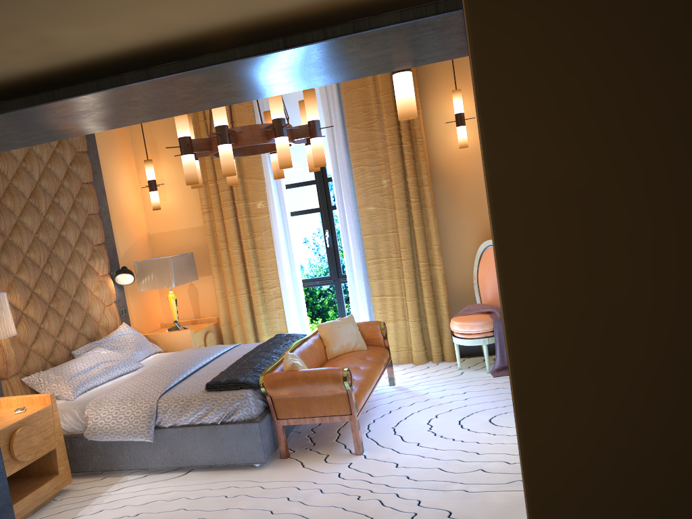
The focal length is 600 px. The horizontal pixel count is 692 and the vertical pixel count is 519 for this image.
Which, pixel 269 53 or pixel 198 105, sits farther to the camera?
pixel 198 105

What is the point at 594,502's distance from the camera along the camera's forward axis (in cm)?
119

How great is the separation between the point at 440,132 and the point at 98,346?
12.3 feet

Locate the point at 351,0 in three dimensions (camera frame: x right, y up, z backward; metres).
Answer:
(0.02, 0.77, -1.69)

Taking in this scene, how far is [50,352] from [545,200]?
15.7 ft

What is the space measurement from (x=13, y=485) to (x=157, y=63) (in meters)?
3.26

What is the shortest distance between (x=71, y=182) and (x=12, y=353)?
1675 millimetres

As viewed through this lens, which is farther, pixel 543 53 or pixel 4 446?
pixel 4 446

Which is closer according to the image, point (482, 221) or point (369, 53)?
point (369, 53)

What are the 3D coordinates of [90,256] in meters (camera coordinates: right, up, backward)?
(-2.37, 0.15, -5.58)

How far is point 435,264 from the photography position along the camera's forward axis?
5.82m

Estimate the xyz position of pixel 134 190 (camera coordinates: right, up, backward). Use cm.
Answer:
(-231, 89, -652)

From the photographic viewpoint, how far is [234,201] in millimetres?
6246

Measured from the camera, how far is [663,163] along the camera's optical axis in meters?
1.08

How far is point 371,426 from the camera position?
4.46m

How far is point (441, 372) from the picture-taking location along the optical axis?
5.58 m

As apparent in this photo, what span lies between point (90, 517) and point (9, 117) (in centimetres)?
260

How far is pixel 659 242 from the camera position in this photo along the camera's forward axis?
1.10 metres

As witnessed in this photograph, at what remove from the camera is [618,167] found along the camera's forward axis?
110cm

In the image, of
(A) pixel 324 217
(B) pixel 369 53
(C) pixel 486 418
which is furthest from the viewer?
(A) pixel 324 217

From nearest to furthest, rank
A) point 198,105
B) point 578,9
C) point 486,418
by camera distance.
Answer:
point 578,9 → point 198,105 → point 486,418

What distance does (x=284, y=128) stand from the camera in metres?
3.85

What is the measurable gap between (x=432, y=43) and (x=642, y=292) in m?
1.17
